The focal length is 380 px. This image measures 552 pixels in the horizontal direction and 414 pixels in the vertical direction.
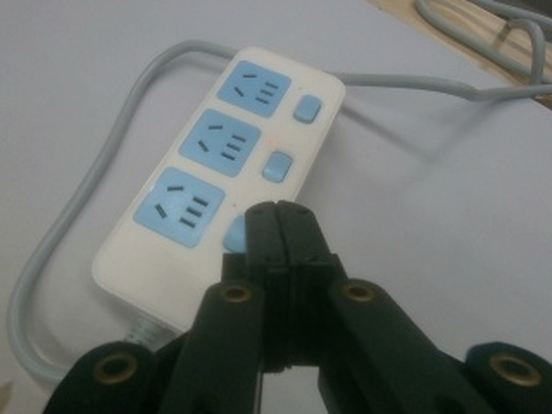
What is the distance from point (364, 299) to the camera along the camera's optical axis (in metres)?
0.07

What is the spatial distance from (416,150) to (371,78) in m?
0.06

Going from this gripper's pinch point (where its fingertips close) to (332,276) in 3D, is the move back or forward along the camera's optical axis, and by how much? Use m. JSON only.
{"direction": "back", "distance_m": 0.029}

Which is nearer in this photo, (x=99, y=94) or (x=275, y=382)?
(x=275, y=382)

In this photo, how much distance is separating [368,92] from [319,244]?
7.86 inches

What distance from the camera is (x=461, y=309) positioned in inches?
8.11

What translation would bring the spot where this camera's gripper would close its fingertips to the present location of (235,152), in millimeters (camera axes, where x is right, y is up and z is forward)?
(-20, 35, 82)

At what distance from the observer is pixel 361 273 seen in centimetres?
20.8

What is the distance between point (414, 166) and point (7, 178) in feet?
0.81

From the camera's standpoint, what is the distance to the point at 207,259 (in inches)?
6.65

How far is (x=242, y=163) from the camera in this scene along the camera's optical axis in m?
0.19

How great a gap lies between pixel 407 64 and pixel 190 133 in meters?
0.18

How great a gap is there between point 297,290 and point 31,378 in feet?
0.52

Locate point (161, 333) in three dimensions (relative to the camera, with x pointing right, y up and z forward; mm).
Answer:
(-52, -58, 166)

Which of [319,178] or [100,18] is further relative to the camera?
[100,18]

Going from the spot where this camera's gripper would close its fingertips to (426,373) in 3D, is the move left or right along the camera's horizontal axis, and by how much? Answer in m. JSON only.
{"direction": "right", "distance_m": 0.022}

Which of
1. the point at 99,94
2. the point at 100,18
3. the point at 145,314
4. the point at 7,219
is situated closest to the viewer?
the point at 145,314

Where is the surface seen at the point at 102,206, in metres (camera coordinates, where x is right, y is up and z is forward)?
(-0.099, 0.000, 0.205)

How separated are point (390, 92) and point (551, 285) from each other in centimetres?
15.0

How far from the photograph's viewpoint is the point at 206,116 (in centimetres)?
20.3

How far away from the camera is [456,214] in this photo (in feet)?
0.76

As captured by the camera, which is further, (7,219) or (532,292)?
(532,292)

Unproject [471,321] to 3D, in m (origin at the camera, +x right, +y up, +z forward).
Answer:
(0.101, -0.060, 0.204)

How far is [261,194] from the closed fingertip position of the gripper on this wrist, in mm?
76

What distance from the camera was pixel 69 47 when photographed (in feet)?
0.83

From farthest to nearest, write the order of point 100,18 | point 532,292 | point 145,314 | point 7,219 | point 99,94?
point 100,18 → point 99,94 → point 532,292 → point 7,219 → point 145,314

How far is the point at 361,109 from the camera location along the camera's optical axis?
0.26 metres
